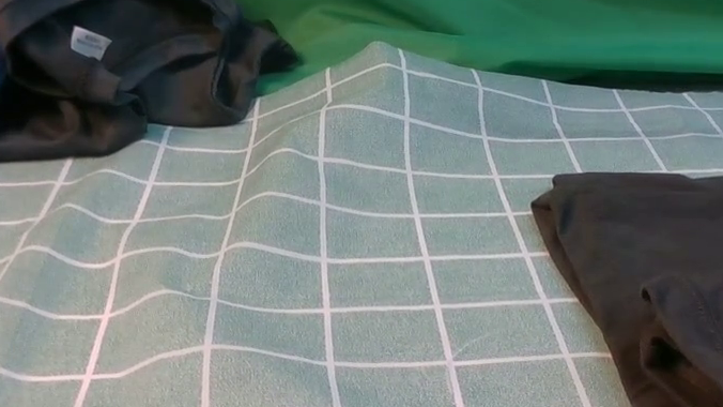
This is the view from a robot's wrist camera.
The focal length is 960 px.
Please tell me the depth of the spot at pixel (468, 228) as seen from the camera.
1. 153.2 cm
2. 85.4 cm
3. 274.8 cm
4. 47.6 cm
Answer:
4
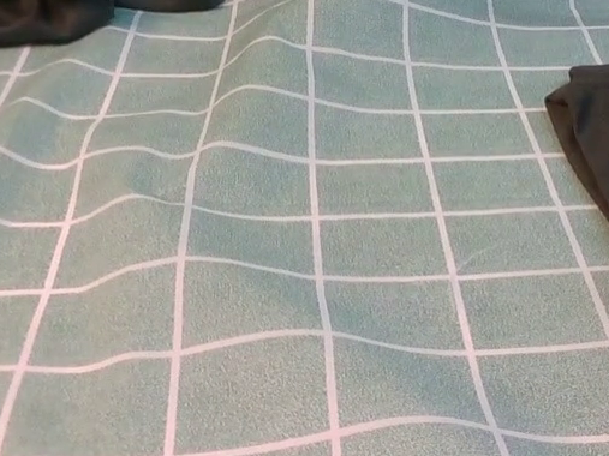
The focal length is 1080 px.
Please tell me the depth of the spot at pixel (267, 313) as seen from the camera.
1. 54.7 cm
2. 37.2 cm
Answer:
2
